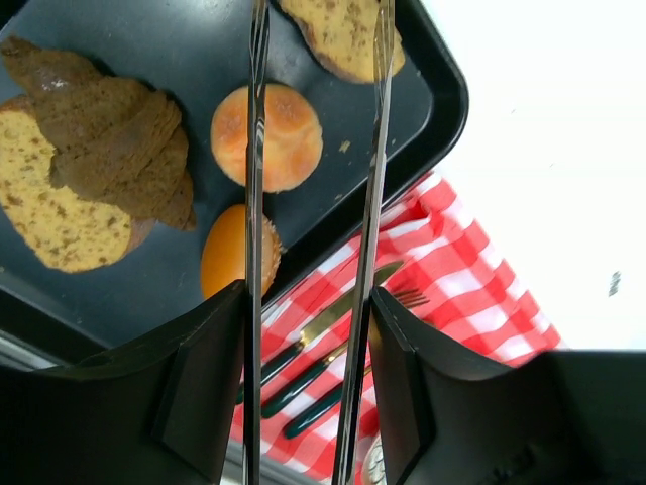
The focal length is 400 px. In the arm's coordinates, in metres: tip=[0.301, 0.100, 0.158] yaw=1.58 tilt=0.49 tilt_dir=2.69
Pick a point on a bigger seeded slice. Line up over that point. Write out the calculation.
Bigger seeded slice: at (45, 216)
Spot straight below the gripper: (271, 193)
Gap right in the picture ~ -0.135 m
Gap up in the picture ~ -0.007 m
Picture right, in the arm's axes = (cos(yaw), sin(yaw)) = (cos(1.58), sin(1.58)) = (-0.009, 1.000)
Picture up, in the arm's axes = (-sin(yaw), cos(yaw)) = (-1.000, -0.009)
Move = gap right * picture right + gap up * picture up = -0.135 * (-0.009, 1.000) + (-0.007) * (-1.000, -0.009) = (0.008, -0.135) m
New position = tip + move = (0.301, 0.100) + (0.008, -0.135) = (0.309, -0.035) m
Length of the move = sqrt(0.008**2 + (-0.135)**2) = 0.135 m
Lined up before the move (within 0.02 m)? 0.135 >= 0.02, so no
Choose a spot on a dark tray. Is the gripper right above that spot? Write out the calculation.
Dark tray: at (429, 96)
Spot straight below the gripper: (271, 193)
Gap right in the picture ~ 0.115 m
Gap up in the picture ~ 0.056 m
Picture right, in the arm's axes = (cos(yaw), sin(yaw)) = (cos(1.58), sin(1.58)) = (-0.009, 1.000)
Picture up, in the arm's axes = (-sin(yaw), cos(yaw)) = (-1.000, -0.009)
Move = gap right * picture right + gap up * picture up = 0.115 * (-0.009, 1.000) + 0.056 * (-1.000, -0.009) = (-0.057, 0.114) m
New position = tip + move = (0.301, 0.100) + (-0.057, 0.114) = (0.244, 0.214) m
Length of the move = sqrt((-0.057)**2 + 0.114**2) = 0.127 m
Lined up (within 0.02 m)? 0.127 >= 0.02, so no
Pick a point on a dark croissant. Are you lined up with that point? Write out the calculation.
Dark croissant: at (116, 141)
Spot straight below the gripper: (271, 193)
Gap right in the picture ~ -0.077 m
Gap up in the picture ~ 0.043 m
Picture right, in the arm's axes = (cos(yaw), sin(yaw)) = (cos(1.58), sin(1.58)) = (-0.009, 1.000)
Picture up, in the arm's axes = (-sin(yaw), cos(yaw)) = (-1.000, -0.009)
Move = gap right * picture right + gap up * picture up = -0.077 * (-0.009, 1.000) + 0.043 * (-1.000, -0.009) = (-0.042, -0.077) m
New position = tip + move = (0.301, 0.100) + (-0.042, -0.077) = (0.259, 0.023) m
Length of the move = sqrt((-0.042)**2 + (-0.077)**2) = 0.088 m
Lined up (within 0.02 m)? 0.088 >= 0.02, so no
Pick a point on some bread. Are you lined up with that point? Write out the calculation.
Bread: at (343, 34)
Spot straight below the gripper: (271, 193)
Gap right in the picture ~ 0.040 m
Gap up in the picture ~ 0.091 m
Picture right, in the arm's axes = (cos(yaw), sin(yaw)) = (cos(1.58), sin(1.58)) = (-0.009, 1.000)
Picture up, in the arm's axes = (-sin(yaw), cos(yaw)) = (-1.000, -0.009)
Move = gap right * picture right + gap up * picture up = 0.040 * (-0.009, 1.000) + 0.091 * (-1.000, -0.009) = (-0.091, 0.039) m
New position = tip + move = (0.301, 0.100) + (-0.091, 0.039) = (0.210, 0.139) m
Length of the move = sqrt((-0.091)**2 + 0.039**2) = 0.099 m
Lined up (within 0.02 m)? 0.099 >= 0.02, so no
